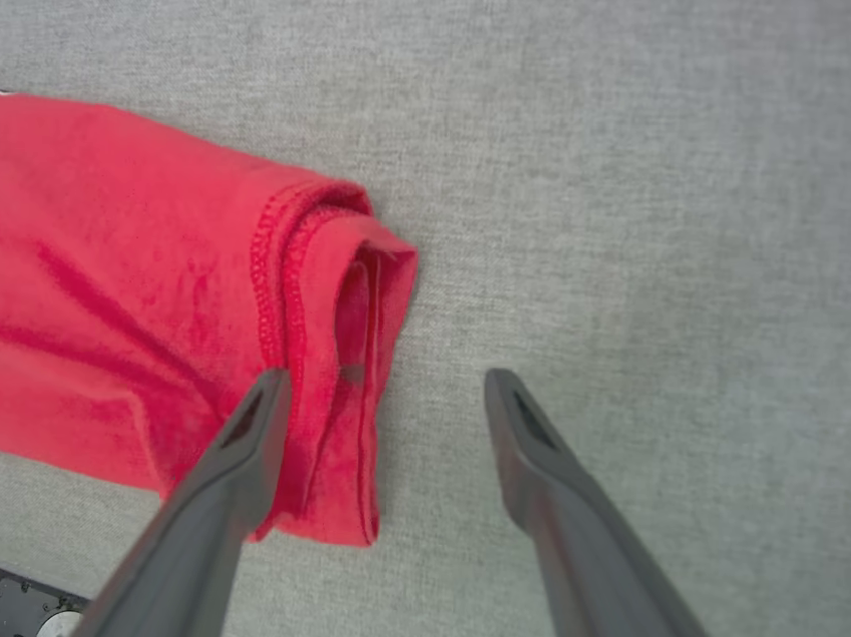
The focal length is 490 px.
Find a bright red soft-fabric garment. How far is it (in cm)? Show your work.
Position in the image: (38, 272)
Edges: (13, 452), (114, 109)
Apparent size = √((114 - 13)² + (452 - 109)²) = 358 px
Real size ≈ 12.5 cm
Depth = focal length · real size / apparent size = 490 · 12.5 / 358 = 17.1 cm
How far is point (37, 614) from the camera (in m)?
0.43
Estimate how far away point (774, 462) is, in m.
0.12
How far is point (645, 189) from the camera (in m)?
0.13
